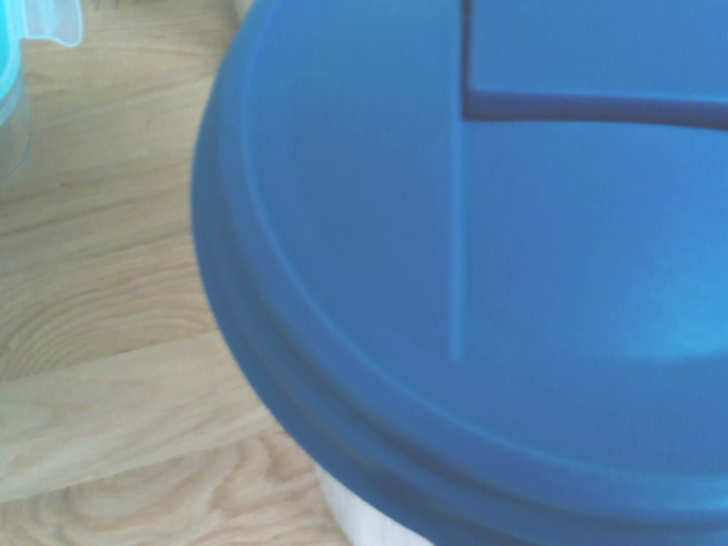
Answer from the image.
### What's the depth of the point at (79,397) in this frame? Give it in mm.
322

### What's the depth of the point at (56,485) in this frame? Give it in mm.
306

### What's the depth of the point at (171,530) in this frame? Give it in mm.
300

